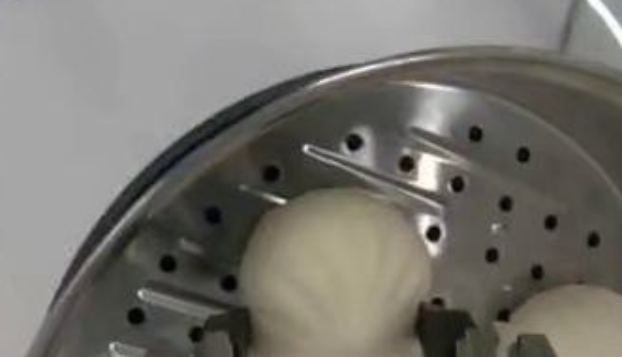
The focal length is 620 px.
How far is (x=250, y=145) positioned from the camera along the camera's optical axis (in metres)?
0.241

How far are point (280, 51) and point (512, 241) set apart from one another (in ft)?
0.647

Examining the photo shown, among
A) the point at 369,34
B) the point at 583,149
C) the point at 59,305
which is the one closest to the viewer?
the point at 59,305

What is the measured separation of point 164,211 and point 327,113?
74 mm

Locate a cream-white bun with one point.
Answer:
(333, 280)

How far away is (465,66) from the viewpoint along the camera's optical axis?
18.9 centimetres

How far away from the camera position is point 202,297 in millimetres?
242

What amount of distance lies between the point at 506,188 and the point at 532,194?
1.4 cm

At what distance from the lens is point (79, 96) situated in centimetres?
36.8

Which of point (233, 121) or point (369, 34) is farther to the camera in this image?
point (369, 34)

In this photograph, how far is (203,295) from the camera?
242 mm

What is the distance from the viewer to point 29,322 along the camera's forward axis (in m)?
0.369

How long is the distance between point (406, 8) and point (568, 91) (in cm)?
21.8

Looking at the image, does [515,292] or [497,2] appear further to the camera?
[497,2]

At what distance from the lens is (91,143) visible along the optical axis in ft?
1.218

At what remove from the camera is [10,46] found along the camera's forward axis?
35.8cm

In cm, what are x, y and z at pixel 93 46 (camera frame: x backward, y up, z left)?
(-36.9, 7.9, 13.0)

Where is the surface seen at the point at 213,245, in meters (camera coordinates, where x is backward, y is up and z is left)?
(-0.242, -0.026, 0.038)
